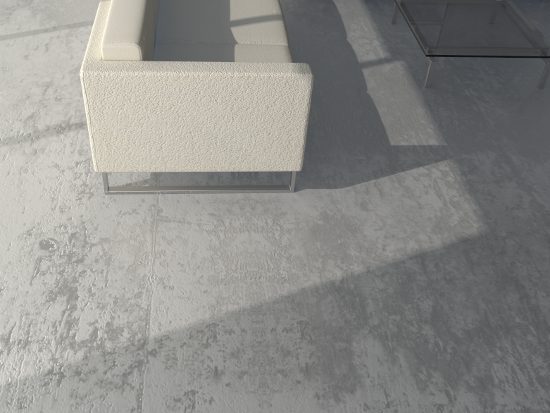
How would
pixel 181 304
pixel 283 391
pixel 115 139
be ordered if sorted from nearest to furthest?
pixel 283 391 < pixel 181 304 < pixel 115 139

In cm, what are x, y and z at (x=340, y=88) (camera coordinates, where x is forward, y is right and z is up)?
(324, 34, 61)

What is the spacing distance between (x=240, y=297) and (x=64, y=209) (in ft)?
2.66

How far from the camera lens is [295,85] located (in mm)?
2188

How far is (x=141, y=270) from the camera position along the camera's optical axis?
7.30 ft

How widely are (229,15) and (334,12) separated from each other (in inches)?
46.9

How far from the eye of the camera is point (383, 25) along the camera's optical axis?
3.83m

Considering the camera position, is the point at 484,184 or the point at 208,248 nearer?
the point at 208,248

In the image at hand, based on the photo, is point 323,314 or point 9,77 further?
point 9,77

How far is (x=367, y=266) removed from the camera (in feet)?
7.60

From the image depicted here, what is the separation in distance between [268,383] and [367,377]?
31 cm

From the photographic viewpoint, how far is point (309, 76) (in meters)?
2.17

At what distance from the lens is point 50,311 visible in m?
2.06

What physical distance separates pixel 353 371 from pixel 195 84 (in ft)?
3.56

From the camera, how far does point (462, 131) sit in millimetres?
3019

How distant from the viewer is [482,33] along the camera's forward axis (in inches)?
134

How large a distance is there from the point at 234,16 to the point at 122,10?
764mm

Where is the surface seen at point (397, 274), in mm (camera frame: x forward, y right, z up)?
(2298, 447, -247)

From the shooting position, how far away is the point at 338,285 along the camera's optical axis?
224cm

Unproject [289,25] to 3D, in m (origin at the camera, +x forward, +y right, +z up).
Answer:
(3.75, 0.09, 1.10)

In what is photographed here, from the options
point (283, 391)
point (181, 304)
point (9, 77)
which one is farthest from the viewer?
point (9, 77)

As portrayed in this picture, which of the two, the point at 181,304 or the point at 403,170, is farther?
the point at 403,170

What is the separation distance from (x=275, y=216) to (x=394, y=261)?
491 millimetres
